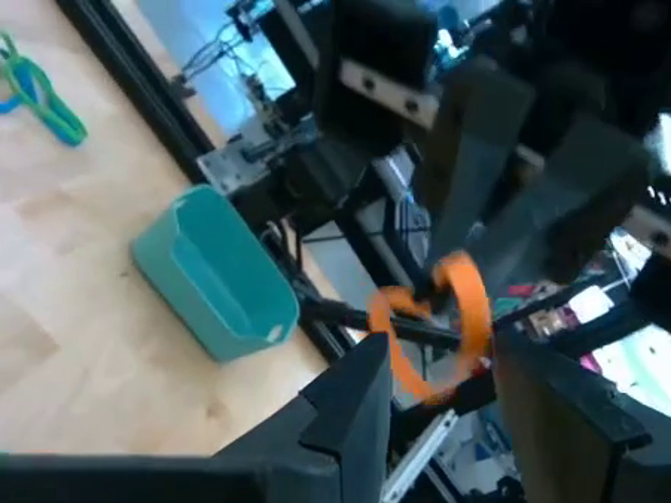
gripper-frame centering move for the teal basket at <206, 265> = left 20.0 cm, down 10.2 cm
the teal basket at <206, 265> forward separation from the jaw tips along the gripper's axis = 35.9 cm
